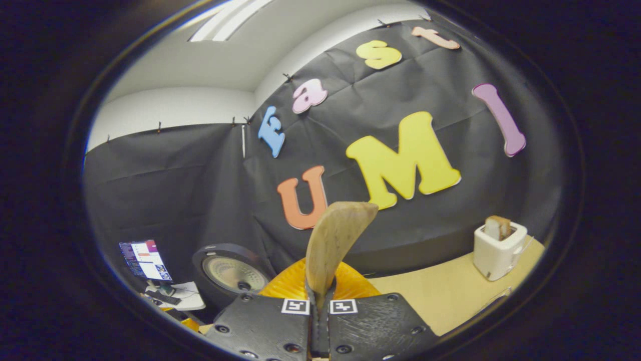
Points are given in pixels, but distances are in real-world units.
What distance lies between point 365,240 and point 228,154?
43.97 inches

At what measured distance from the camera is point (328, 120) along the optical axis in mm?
681

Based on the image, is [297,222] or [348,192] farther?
[297,222]

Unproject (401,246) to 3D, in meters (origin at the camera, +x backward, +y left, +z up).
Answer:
(-0.550, -0.322, -0.222)

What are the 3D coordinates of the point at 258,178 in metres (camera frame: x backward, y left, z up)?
(-1.044, 0.398, 0.128)

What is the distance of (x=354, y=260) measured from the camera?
2.239 feet

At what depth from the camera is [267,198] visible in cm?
100.4

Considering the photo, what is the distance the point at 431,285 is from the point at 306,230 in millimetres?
664

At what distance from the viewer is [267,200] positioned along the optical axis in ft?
3.28

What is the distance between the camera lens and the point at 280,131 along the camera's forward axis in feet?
2.92

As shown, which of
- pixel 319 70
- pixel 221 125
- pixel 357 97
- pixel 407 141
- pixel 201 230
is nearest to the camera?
pixel 407 141

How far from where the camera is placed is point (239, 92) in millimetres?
1712

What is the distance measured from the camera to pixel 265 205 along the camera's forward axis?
1.01 meters

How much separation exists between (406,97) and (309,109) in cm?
48.2

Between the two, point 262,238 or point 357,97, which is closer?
point 357,97

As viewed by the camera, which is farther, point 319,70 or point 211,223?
point 211,223

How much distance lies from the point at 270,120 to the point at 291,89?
0.26m

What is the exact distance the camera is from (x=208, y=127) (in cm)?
100.7

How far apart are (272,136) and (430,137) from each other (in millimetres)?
850

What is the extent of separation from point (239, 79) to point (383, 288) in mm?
2879

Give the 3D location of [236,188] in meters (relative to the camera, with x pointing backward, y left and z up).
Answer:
(-1.031, 0.560, 0.057)

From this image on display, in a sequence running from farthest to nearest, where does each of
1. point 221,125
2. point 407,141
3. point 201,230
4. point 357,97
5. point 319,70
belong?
point 221,125, point 201,230, point 319,70, point 357,97, point 407,141

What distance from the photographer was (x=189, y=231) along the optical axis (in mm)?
872
